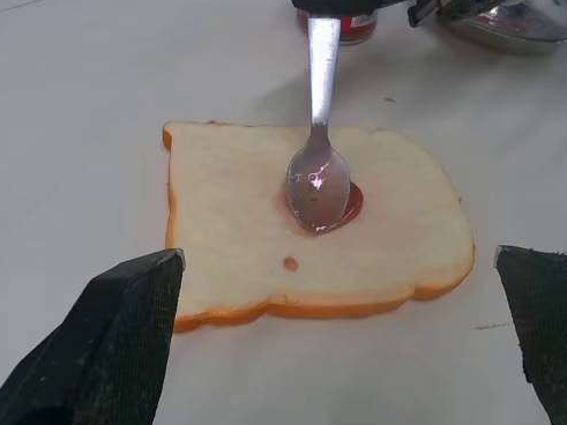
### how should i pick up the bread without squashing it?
grip it lightly by the crust edges and keep it level as you lift.

### Looking at this photo, would you say the spot at (469, 143) is nearer to the camera than the spot at (159, 385)? Format: JSON
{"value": false}

### What's the z-distance of the spot at (149, 389) from the camera, in mm? No need to be exact. Format: JSON
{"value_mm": 79}

### Give the depth of the spot at (520, 174) relative to the camera. Answer in mm. No need to be exact. Format: JSON
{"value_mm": 250}

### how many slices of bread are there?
there's just one slice.

### What distance separates the jam at (355, 200) from the camera, in mm? No need to be exact. Format: JSON
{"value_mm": 211}

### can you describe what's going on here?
a slice of white bread is lying flat on a pale surface, and a metal spoon is touching a red spread on top of it. dark gripper fingers show at the lower left and right edges. part of a jar and a shiny metal object are at the top of the view.

